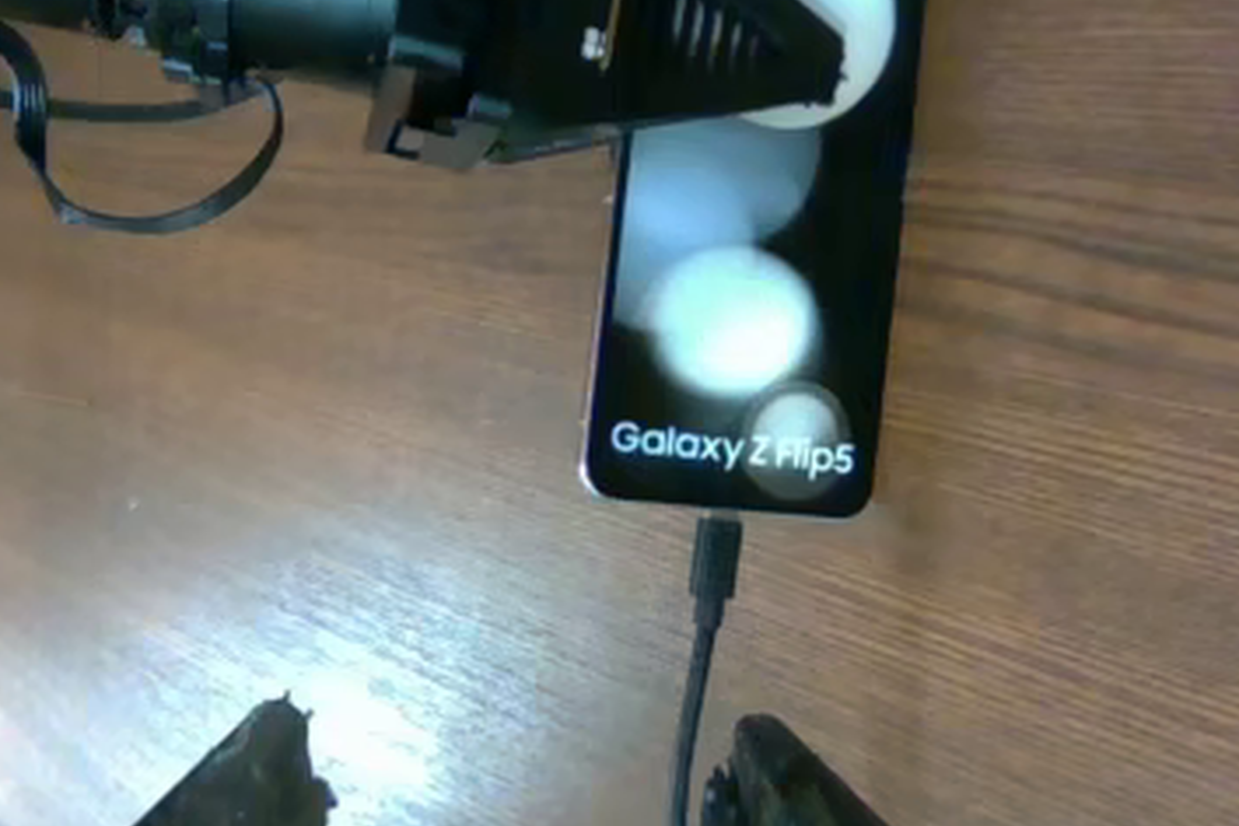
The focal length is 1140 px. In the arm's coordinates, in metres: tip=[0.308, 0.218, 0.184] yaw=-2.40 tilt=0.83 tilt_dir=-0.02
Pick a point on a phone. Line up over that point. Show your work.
Phone: at (757, 197)
Where the gripper would land: (1086, 581)
Error right in the picture ≈ -0.060 m
Error up in the picture ≈ 0.088 m
Picture right, in the arm's axes = (cos(yaw), sin(yaw)) = (cos(-2.40), sin(-2.40)) = (-0.737, -0.675)
Picture up, in the arm's axes = (-sin(yaw), cos(yaw)) = (0.675, -0.737)
Move = error right × picture right + error up × picture up = -0.060 × (-0.737, -0.675) + 0.088 × (0.675, -0.737) = (0.104, -0.024) m
Goal = tip + move = (0.308, 0.218) + (0.104, -0.024) = (0.412, 0.194) m
Length of the move = √(0.104² + (-0.024)²) = 0.107 m
Already lined up (within 0.02 m)? 0.107 ≥ 0.02, so no
